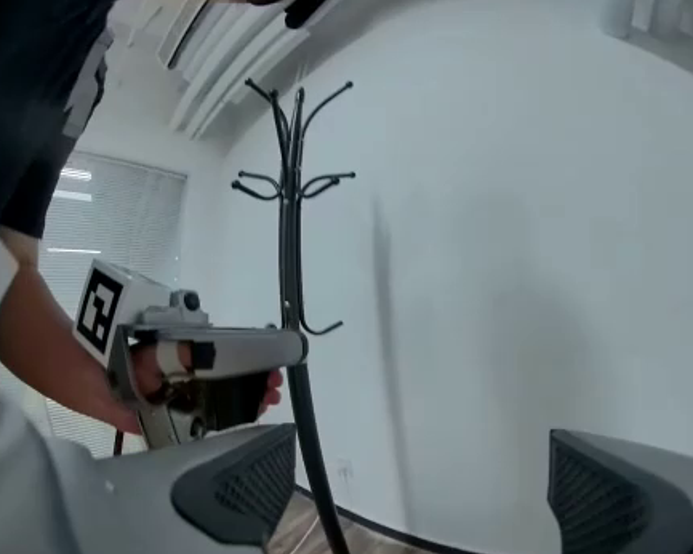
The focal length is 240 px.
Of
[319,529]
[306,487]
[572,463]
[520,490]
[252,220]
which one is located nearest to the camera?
[572,463]

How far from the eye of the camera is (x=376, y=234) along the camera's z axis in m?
0.89

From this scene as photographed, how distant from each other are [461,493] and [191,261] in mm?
2234

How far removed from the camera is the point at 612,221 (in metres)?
0.38

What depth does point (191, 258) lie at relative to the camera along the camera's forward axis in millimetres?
1876

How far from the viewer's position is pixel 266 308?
53.62 inches

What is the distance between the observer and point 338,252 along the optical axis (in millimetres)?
1013

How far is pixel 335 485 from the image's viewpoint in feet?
3.19

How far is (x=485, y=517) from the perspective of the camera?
1.588 ft

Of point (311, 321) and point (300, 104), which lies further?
point (311, 321)

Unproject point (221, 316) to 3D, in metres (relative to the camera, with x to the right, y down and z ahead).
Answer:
(-0.949, 0.270, 1.808)

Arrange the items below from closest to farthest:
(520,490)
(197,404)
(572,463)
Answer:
(572,463)
(197,404)
(520,490)

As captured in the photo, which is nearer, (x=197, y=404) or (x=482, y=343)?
(x=197, y=404)

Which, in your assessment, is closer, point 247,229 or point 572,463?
point 572,463

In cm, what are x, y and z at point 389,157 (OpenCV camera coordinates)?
(14.6, -45.8, 88.8)

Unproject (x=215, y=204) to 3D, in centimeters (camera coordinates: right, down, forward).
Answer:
(-113.8, -63.2, 207.3)

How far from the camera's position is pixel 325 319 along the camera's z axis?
1.04m

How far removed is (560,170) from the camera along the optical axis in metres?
0.48

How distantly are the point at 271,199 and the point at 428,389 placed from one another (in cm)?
70.8

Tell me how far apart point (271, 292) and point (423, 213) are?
0.91 m

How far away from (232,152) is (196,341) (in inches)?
92.29

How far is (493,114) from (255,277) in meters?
1.40

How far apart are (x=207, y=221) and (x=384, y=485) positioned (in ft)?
7.26
